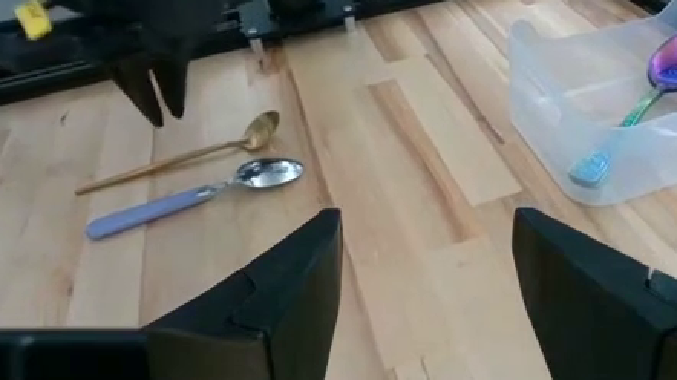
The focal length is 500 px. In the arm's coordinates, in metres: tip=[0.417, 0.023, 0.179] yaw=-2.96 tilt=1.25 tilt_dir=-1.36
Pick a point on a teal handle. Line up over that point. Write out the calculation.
Teal handle: pixel (587, 175)
Going straight down, the gripper lands: below the image
Gap right in the image ≈ 0.106 m
Gap up in the image ≈ 0.168 m
Image right, in the arm's axes = (cos(yaw), sin(yaw)) = (cos(-2.96), sin(-2.96)) = (-0.984, -0.181)
Image up, in the arm's axes = (-sin(yaw), cos(yaw)) = (0.181, -0.984)
Move = gap right × image right + gap up × image up = 0.106 × (-0.984, -0.181) + 0.168 × (0.181, -0.984) = (-0.074, -0.184) m
Goal = tip + move = (0.417, 0.023) + (-0.074, -0.184) = (0.343, -0.161) m
Length of the move = √((-0.074)² + (-0.184)²) = 0.198 m
Lined up before the move (within 0.02 m)? 0.198 ≥ 0.02, so no
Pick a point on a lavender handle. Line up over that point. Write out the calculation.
Lavender handle: pixel (138, 215)
Going straight down, the gripper lands: below the image
Gap right in the image ≈ -0.215 m
Gap up in the image ≈ 0.181 m
Image right, in the arm's axes = (cos(yaw), sin(yaw)) = (cos(-2.96), sin(-2.96)) = (-0.984, -0.181)
Image up, in the arm's axes = (-sin(yaw), cos(yaw)) = (0.181, -0.984)
Move = gap right × image right + gap up × image up = -0.215 × (-0.984, -0.181) + 0.181 × (0.181, -0.984) = (0.244, -0.139) m
Goal = tip + move = (0.417, 0.023) + (0.244, -0.139) = (0.661, -0.116) m
Length of the move = √(0.244² + (-0.139)²) = 0.281 m
Lined up before the move (within 0.02 m)? 0.281 ≥ 0.02, so no
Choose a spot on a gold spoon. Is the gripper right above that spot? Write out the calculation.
Gold spoon: pixel (261, 129)
Going straight down, the gripper lands: below the image
Gap right in the image ≈ -0.135 m
Gap up in the image ≈ 0.262 m
Image right, in the arm's axes = (cos(yaw), sin(yaw)) = (cos(-2.96), sin(-2.96)) = (-0.984, -0.181)
Image up, in the arm's axes = (-sin(yaw), cos(yaw)) = (0.181, -0.984)
Move = gap right × image right + gap up × image up = -0.135 × (-0.984, -0.181) + 0.262 × (0.181, -0.984) = (0.180, -0.233) m
Goal = tip + move = (0.417, 0.023) + (0.180, -0.233) = (0.597, -0.210) m
Length of the move = √(0.180² + (-0.233)²) = 0.294 m
Lined up (within 0.02 m)? 0.294 ≥ 0.02, so no
